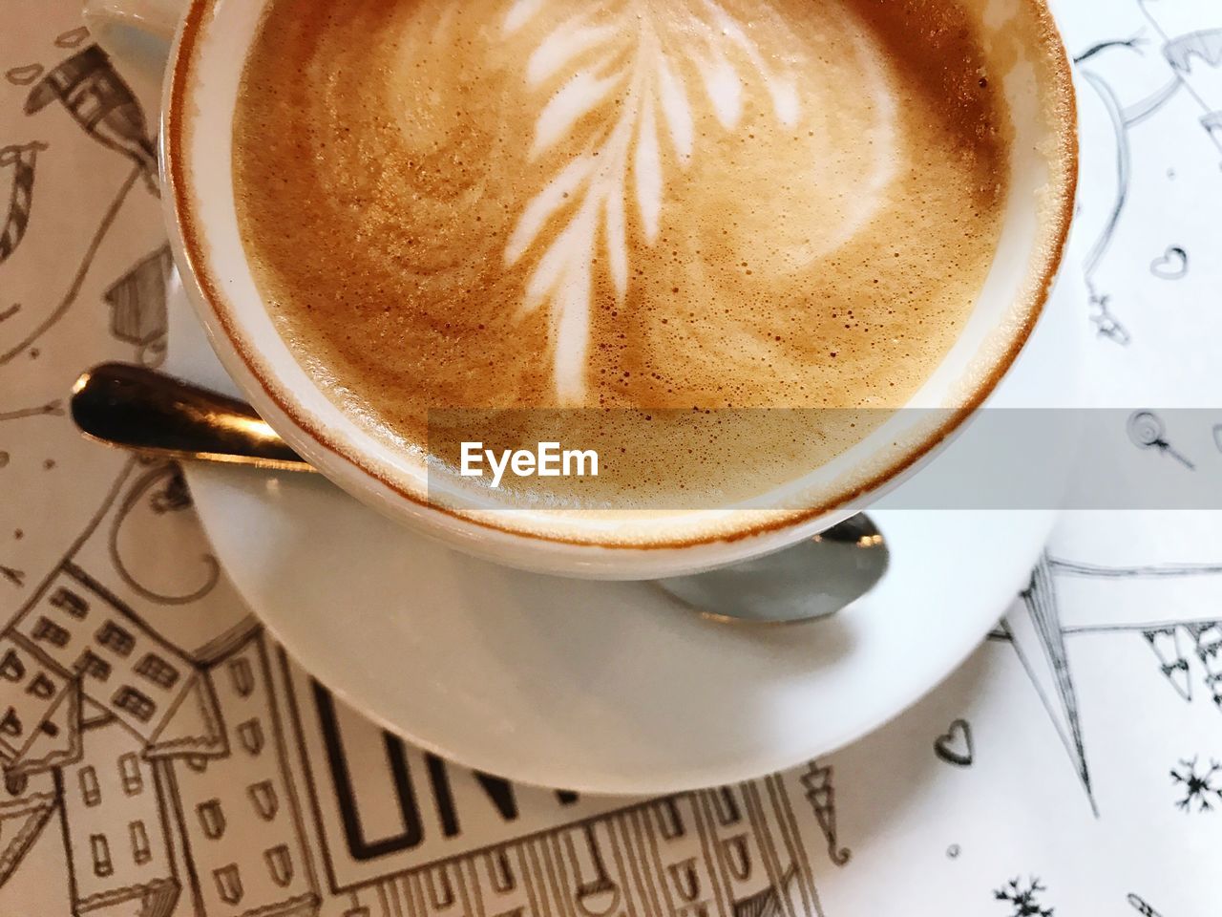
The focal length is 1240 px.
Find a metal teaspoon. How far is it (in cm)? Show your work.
Location: (253, 443)
Opposite edges: (76, 394), (864, 589)
Apparent span = sqrt((864 - 76)^2 + (589 - 394)^2) = 812 px
Physical span: about 13.0 cm
Depth = focal length * physical span / apparent span = 1240 * 13.0 / 812 = 19.9 cm
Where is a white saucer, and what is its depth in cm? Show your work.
Location: (614, 637)
Opposite edges: (254, 607), (987, 623)
Apparent span = sqrt((987 - 254)^2 + (623 - 607)^2) = 733 px
Physical span: about 11.5 cm
Depth = focal length * physical span / apparent span = 1240 * 11.5 / 733 = 19.5 cm
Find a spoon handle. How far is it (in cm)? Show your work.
Location: (174, 419)
Opposite edges: (73, 390), (313, 468)
Apparent span = sqrt((313 - 73)^2 + (468 - 390)^2) = 252 px
Physical span: about 4.1 cm
Depth = focal length * physical span / apparent span = 1240 * 4.1 / 252 = 20.2 cm
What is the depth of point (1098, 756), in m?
0.20
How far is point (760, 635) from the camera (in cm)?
19.5
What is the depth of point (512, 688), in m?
0.19
